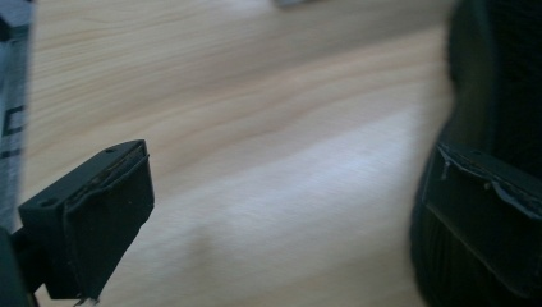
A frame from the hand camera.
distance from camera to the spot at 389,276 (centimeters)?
About 11.0cm
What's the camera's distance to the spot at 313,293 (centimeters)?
About 10.7cm
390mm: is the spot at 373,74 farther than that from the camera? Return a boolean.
False
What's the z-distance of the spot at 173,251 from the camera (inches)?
About 4.5in
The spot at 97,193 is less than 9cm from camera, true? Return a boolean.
True
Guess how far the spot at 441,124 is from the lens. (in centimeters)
About 14.3cm
